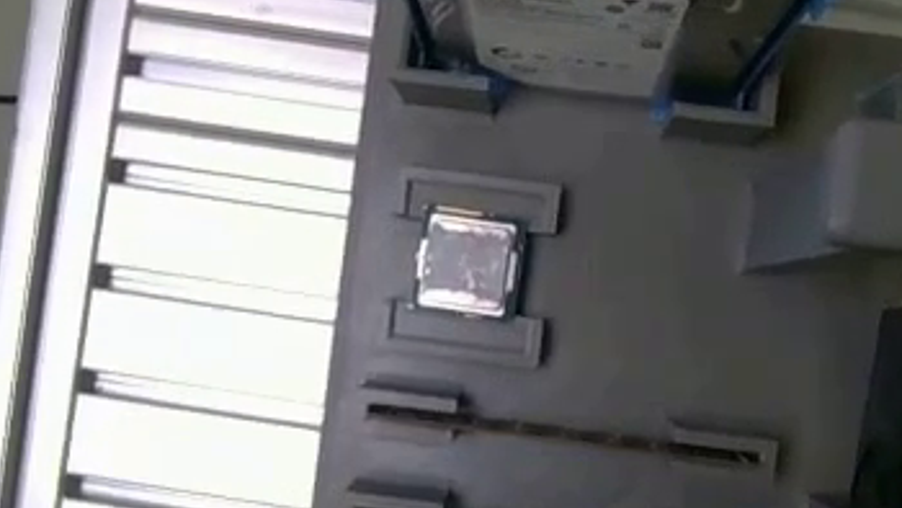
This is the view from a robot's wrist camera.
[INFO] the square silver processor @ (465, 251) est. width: 0.035 m
